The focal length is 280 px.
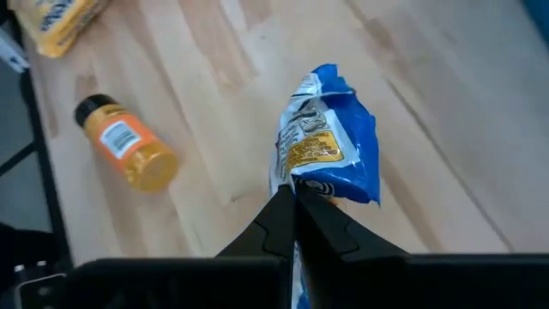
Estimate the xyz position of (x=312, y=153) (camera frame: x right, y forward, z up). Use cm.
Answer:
(1.4, 10.4, 0.0)

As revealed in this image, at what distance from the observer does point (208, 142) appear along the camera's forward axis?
269 mm

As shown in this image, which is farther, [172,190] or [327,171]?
[172,190]

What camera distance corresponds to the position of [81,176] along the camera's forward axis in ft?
1.04

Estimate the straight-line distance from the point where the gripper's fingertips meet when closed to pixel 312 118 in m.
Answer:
0.03

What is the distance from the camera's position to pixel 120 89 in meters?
0.32

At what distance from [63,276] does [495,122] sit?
405 millimetres

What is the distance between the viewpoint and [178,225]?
26.4cm

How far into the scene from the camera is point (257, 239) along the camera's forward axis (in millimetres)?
66

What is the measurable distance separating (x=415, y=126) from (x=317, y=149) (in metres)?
0.14

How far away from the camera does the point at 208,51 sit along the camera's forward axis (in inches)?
11.34

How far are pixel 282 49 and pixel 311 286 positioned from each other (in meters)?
0.22

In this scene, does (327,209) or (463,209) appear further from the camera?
(463,209)

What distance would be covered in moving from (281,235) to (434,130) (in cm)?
18.6

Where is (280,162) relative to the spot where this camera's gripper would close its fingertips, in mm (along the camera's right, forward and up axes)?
(-8, 2, 15)

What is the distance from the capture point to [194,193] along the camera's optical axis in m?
0.27

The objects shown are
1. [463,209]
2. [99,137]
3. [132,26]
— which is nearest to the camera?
[463,209]

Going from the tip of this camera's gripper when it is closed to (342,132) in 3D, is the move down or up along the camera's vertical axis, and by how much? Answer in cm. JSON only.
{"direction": "up", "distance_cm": 2.6}

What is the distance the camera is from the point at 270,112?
253 mm

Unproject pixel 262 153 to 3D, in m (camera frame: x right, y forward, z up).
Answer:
(-0.009, 0.249, 0.000)

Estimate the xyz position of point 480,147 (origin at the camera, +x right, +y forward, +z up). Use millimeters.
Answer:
(146, 195, 4)

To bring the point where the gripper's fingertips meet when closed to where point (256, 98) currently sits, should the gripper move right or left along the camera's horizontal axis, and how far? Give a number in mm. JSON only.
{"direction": "left", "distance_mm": 26}

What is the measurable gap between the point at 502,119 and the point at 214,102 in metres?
0.23

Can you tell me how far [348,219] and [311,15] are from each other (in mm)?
230

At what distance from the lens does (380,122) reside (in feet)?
0.72

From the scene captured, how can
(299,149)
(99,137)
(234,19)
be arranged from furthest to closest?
1. (234,19)
2. (99,137)
3. (299,149)

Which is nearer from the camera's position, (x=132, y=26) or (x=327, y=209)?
(x=327, y=209)
